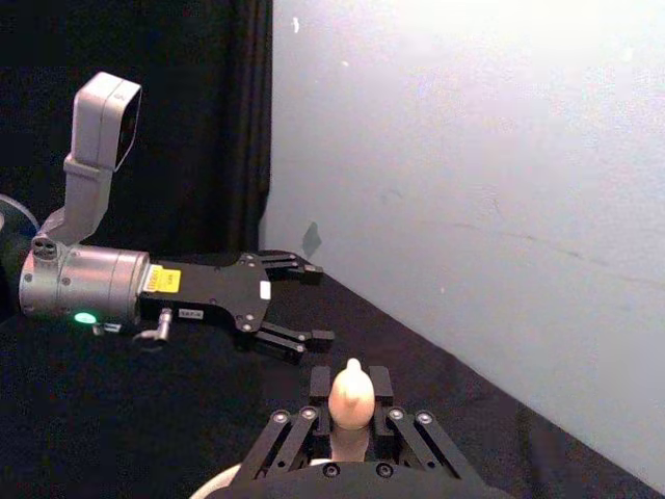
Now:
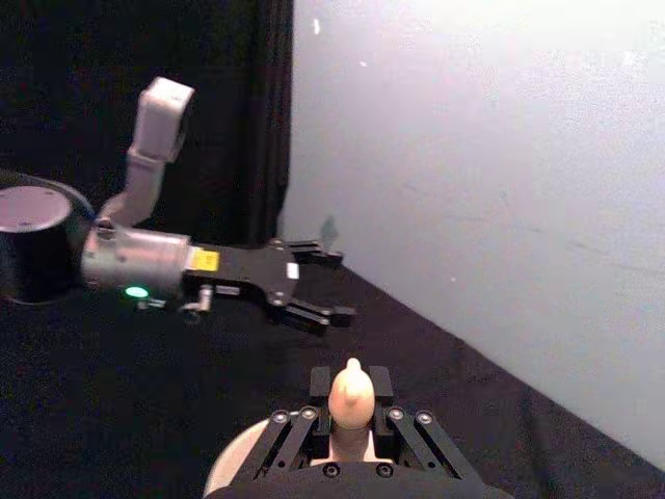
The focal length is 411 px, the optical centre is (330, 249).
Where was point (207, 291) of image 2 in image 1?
[166, 316]
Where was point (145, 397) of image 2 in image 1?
[103, 434]
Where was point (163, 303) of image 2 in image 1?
[119, 327]
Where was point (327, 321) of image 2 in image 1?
[303, 348]
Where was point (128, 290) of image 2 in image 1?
[74, 316]
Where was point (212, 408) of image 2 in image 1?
[179, 444]
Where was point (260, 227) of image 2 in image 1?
[240, 235]
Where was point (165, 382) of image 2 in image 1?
[127, 414]
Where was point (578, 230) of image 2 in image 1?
[575, 238]
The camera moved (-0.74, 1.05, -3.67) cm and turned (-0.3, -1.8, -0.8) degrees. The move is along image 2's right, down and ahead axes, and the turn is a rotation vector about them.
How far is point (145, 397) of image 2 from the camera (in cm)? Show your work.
In image 1: (103, 434)
Lens distortion: small
Without the rotation = (103, 434) rotated by (0.3, 1.8, 0.8) degrees = (118, 425)
Shift in y = 425 - 397 = 28 px
Pixels from centre = 425 - 249 = 176 px
Depth = (focal length * move down - pixels from centre * move ahead) / shift = (411 * 1.05 - 176 * (-3.67)) / 28 = (431.55 - (-645.92)) / 28 = 1077.47 / 28 = 38.5 cm
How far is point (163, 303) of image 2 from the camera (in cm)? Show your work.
In image 1: (119, 327)
Lens distortion: small
Without the rotation = (119, 327) rotated by (0.3, 1.8, 0.8) degrees = (134, 321)
Shift in x = 134 - 163 = -29 px
Pixels from centre = 134 - 330 = -196 px
Depth = (focal length * move right - pixels from centre * move ahead) / shift = (411 * (-0.74) - (-196) * (-3.67)) / (-29) = (-304.14 - 719.32) / (-29) = -1023.46 / (-29) = 35.3 cm
